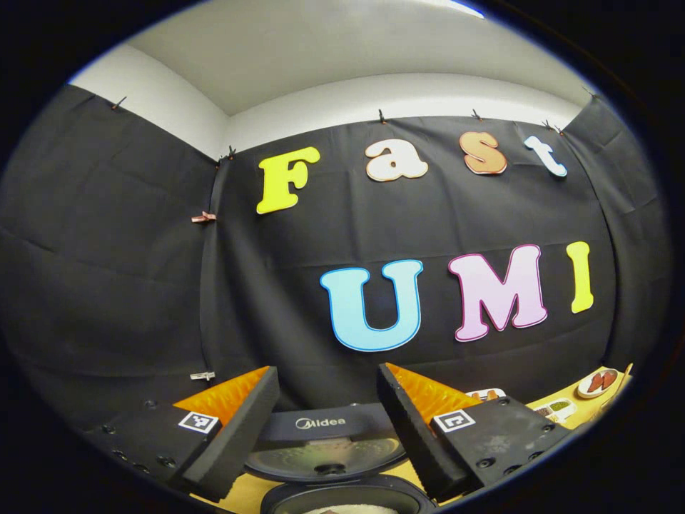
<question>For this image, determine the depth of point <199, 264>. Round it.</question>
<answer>Looks like 80 centimetres.</answer>
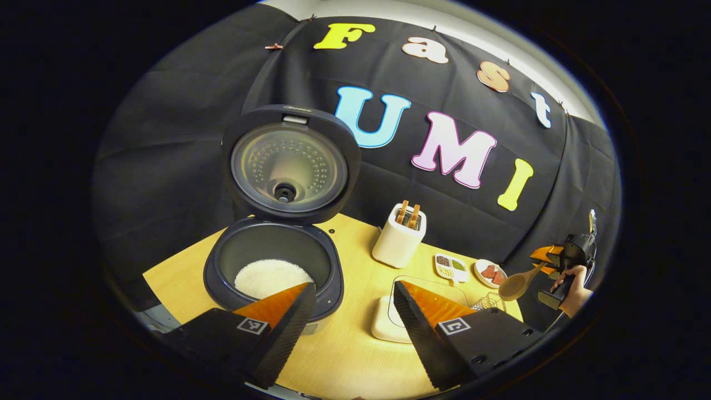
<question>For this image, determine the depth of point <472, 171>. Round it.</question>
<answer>Looks like 66 centimetres.</answer>
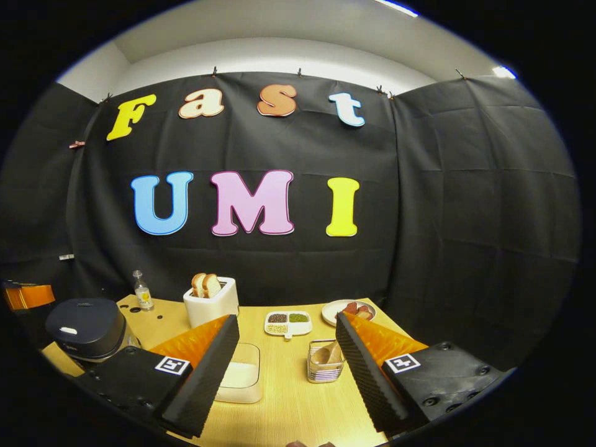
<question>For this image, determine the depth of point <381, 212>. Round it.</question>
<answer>Looks like 103 centimetres.</answer>
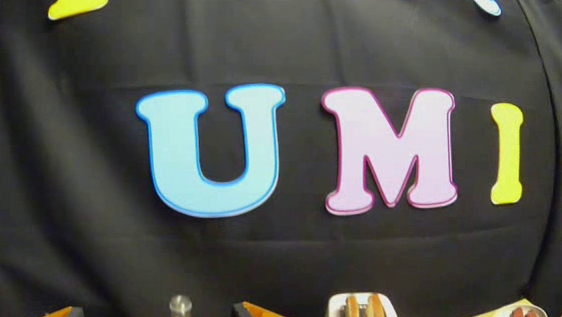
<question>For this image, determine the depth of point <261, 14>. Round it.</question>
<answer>Looks like 69 centimetres.</answer>
